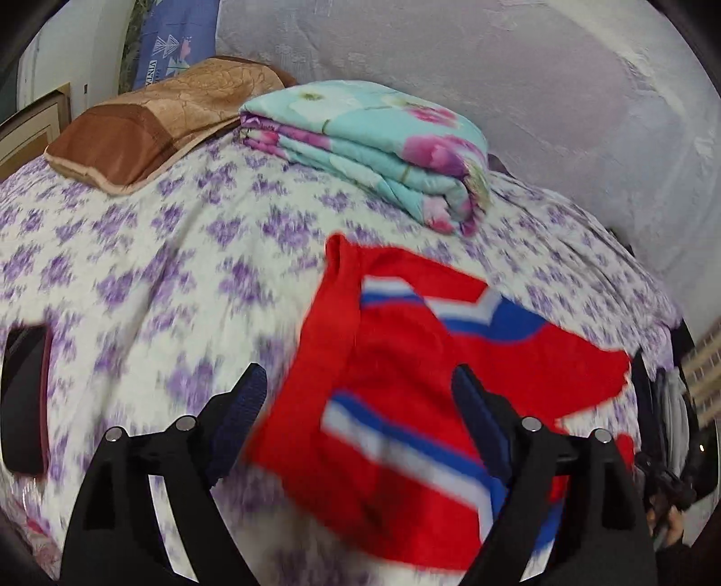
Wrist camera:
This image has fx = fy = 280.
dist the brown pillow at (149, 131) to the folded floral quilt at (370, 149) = 34.5 centimetres
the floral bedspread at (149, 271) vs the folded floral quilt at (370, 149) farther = The folded floral quilt
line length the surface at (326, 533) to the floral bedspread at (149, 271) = 25.3 centimetres
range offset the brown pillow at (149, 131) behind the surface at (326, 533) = 13.3 centimetres
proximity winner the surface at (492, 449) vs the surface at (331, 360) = The surface at (492, 449)
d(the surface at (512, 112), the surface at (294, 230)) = 67.6 centimetres
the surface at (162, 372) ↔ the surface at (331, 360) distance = 13.7 centimetres
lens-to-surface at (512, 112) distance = 53.4 centimetres
